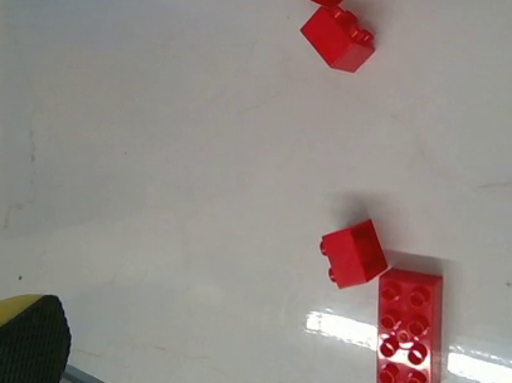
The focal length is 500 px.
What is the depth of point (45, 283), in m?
0.48
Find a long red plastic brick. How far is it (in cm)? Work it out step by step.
Pixel: (409, 330)
Edge pixels: (378, 332), (440, 333)
Span in pixels = √((440 − 378)² + (333 − 332)²) = 62 px
Physical span ≈ 3.4 cm
Depth = focal length × physical span ÷ span in pixels = 500 × 3.4 ÷ 62 = 27.4 cm
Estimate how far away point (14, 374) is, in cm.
7.9
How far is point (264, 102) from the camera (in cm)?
33.9
